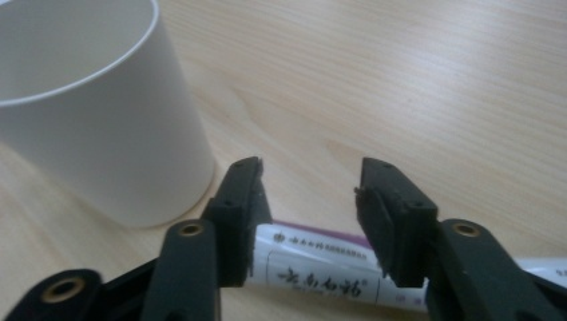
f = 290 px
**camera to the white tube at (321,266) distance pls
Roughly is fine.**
~12 centimeters.

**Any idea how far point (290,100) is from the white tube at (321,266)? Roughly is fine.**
~13 centimeters.

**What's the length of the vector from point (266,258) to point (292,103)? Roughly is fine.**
~12 centimeters.

